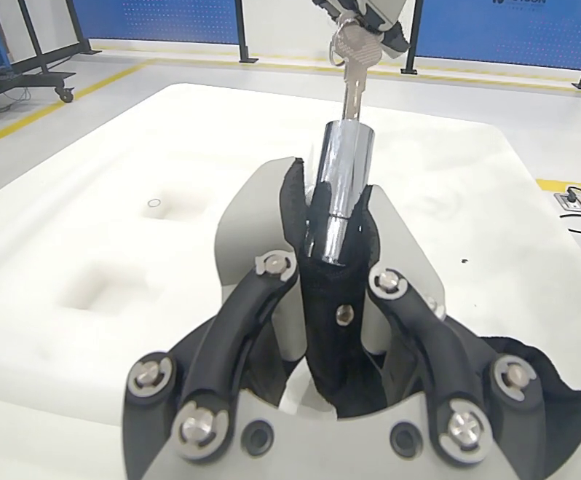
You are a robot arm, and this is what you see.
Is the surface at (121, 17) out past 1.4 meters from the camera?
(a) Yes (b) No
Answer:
a
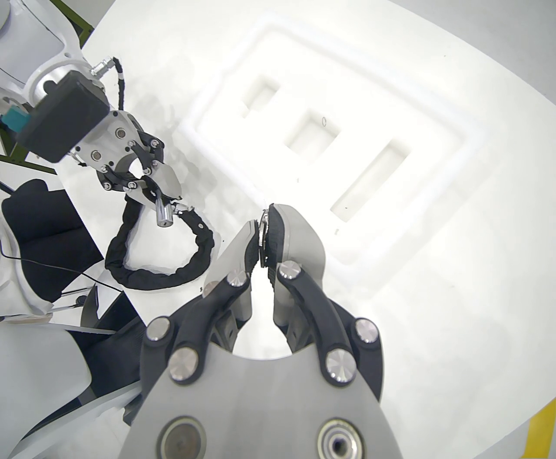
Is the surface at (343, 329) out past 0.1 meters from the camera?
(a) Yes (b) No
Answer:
b
